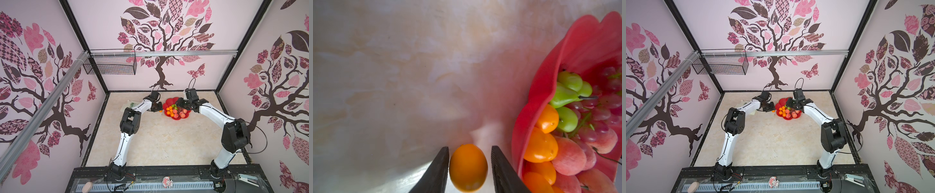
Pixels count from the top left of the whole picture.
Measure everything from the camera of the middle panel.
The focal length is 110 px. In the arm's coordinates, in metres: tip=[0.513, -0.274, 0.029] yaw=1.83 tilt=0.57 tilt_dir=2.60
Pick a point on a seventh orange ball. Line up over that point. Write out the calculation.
Seventh orange ball: pixel (468, 168)
Spot straight below the gripper: (468, 154)
Error right in the image ≈ -0.006 m
Error up in the image ≈ -0.002 m
Image right, in the arm's axes = (cos(yaw), sin(yaw)) = (cos(1.83), sin(1.83)) = (-0.256, 0.967)
Image up, in the arm's axes = (-sin(yaw), cos(yaw)) = (-0.967, -0.256)
Move = error right · image right + error up · image up = -0.006 · (-0.256, 0.967) + (-0.002) · (-0.967, -0.256) = (0.003, -0.005) m
Target = tip + move = (0.513, -0.274) + (0.003, -0.005) = (0.516, -0.279) m
Distance to move = √(0.003² + (-0.005)²) = 0.006 m
Lined up already (within 0.02 m)? 0.006 < 0.02, so yes
